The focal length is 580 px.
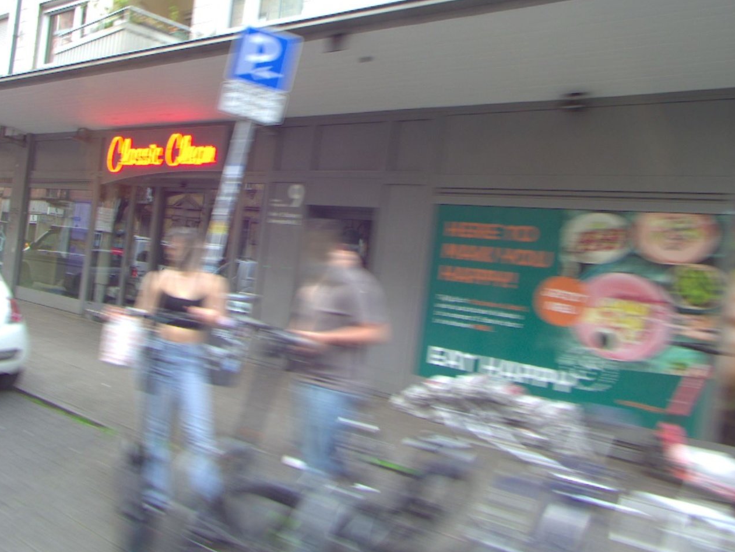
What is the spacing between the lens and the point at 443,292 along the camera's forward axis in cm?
676

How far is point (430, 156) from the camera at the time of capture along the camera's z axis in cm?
695

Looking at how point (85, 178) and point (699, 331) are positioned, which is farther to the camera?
point (85, 178)

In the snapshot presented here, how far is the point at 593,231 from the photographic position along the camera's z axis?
238 inches

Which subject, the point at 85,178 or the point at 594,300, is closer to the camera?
the point at 594,300

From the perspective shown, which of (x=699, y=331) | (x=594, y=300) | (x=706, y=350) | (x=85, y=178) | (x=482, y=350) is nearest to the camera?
(x=706, y=350)

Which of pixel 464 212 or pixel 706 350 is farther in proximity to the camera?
pixel 464 212

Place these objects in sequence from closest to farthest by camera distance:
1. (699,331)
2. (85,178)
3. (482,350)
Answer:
(699,331), (482,350), (85,178)

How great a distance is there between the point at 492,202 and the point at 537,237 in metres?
0.60

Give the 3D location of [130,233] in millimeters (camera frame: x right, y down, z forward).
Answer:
(-4383, -753, 10217)

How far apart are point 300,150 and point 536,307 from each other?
12.2 feet

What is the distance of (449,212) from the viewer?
6.79 m

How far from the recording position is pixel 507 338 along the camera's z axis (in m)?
6.35

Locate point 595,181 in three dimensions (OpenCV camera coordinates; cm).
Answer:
(224, -90, 605)

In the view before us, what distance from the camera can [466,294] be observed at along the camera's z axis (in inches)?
261

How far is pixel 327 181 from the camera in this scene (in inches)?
300

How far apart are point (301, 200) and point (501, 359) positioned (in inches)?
130

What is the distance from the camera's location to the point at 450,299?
22.1 ft

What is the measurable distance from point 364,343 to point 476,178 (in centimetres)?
421

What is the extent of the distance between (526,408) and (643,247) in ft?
6.07

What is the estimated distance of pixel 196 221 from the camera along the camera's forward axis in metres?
15.4

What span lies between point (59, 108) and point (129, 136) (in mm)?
1173

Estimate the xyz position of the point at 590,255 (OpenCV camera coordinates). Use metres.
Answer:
(2.20, -0.19, 6.06)
